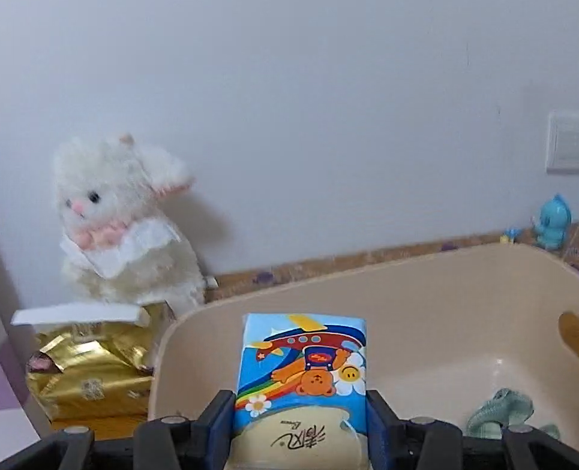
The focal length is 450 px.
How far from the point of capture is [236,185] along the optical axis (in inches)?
21.55

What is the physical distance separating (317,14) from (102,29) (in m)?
0.245

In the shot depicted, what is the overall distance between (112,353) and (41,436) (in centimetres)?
31.3

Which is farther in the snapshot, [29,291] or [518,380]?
[29,291]

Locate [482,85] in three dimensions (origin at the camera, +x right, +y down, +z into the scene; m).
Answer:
(0.246, -0.201, 0.523)

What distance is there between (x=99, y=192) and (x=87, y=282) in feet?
0.303

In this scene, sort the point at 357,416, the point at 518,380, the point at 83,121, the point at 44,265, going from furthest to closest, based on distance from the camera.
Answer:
1. the point at 44,265
2. the point at 83,121
3. the point at 518,380
4. the point at 357,416

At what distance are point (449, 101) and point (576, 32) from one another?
0.792 ft

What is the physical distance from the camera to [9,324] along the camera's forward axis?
0.552 meters

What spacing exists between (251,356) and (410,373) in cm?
25.5

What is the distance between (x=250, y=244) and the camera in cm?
58.1

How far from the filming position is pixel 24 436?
0.517 m

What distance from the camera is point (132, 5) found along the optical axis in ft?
1.447

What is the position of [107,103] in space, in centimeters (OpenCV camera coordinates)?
(-21.3, -16.0, 48.4)

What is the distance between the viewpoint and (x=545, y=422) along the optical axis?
29.6cm

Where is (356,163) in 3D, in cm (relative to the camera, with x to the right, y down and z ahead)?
(8.2, -9.0, 55.2)

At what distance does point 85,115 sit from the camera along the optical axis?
485 mm

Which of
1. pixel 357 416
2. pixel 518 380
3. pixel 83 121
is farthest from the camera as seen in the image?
pixel 83 121

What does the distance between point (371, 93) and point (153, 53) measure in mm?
258

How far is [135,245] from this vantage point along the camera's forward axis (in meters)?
0.418

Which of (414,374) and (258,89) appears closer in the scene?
(414,374)

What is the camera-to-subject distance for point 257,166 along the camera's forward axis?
0.541 m

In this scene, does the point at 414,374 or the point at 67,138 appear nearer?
the point at 414,374
